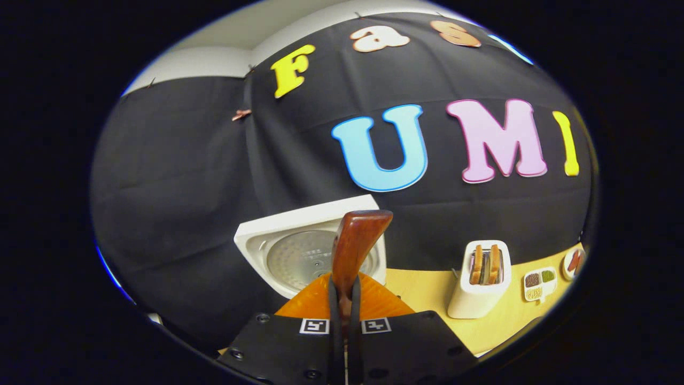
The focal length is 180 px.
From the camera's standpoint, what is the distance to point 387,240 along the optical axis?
63.4 cm

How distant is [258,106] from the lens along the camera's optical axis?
68.3 cm

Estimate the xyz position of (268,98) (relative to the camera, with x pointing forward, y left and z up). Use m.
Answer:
(0.655, 0.362, 0.543)

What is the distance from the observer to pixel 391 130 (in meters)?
0.506

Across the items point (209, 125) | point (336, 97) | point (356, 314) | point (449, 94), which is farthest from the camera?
point (209, 125)

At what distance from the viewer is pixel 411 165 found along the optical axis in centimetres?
51.7

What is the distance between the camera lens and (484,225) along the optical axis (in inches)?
17.13

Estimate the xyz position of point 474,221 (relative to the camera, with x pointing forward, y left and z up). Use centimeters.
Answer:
(45.4, -45.2, -9.8)

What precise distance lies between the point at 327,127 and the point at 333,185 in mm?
252

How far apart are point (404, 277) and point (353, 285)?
21.48 inches

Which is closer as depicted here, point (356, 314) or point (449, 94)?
point (356, 314)

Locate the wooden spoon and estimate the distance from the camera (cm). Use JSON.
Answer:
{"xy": [356, 243], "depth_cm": 9.4}

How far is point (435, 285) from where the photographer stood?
1.404 feet

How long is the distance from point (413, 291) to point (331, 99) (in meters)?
0.810

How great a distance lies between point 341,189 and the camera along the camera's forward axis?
65.1 cm

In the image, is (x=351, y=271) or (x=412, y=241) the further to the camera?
(x=412, y=241)

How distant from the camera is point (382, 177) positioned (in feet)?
1.879

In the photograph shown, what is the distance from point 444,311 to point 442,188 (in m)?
0.435
